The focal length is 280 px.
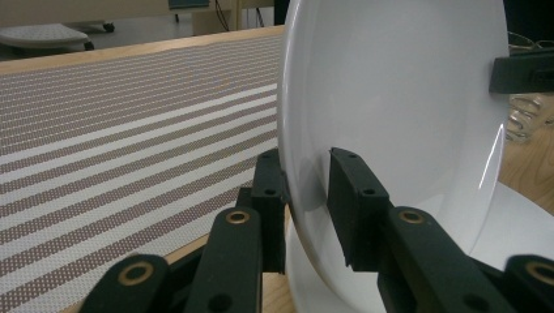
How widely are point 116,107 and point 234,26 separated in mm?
1490

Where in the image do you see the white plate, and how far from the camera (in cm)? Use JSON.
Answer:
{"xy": [405, 91], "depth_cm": 16.2}

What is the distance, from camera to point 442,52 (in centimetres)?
17.0

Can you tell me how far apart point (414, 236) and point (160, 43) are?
1.485ft

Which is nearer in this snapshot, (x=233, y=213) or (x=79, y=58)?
(x=233, y=213)

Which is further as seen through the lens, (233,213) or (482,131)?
(482,131)

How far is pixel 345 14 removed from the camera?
0.380 ft

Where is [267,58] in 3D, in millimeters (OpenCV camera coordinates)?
(-16, -147, 421)

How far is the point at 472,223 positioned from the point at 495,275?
0.480ft

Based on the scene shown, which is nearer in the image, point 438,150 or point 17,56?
point 438,150

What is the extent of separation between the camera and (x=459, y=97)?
0.606 ft

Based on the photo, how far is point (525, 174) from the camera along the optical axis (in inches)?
10.93

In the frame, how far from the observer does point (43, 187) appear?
20.2 centimetres

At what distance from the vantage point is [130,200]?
202mm

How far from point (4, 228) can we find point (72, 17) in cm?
134.5

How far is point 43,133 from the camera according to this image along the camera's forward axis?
0.245m

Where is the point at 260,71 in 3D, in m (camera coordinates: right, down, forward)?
(-0.024, -0.116, 0.385)

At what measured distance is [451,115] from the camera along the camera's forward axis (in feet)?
0.601
